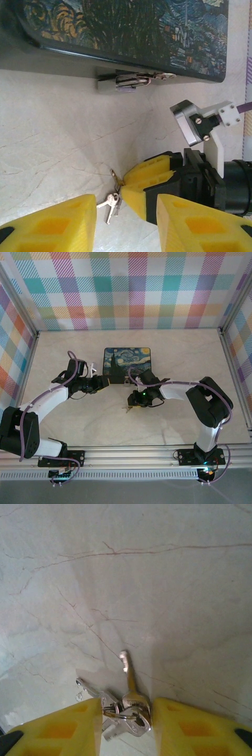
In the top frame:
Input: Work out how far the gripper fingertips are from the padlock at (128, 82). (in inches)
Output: 4.8in
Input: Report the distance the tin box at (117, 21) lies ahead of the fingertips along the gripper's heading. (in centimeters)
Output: 6.4cm
